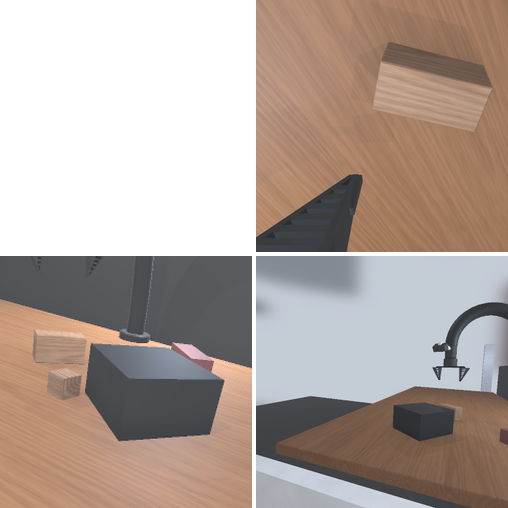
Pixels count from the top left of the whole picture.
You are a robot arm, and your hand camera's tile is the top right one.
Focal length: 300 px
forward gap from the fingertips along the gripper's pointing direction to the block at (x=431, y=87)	11.1 cm
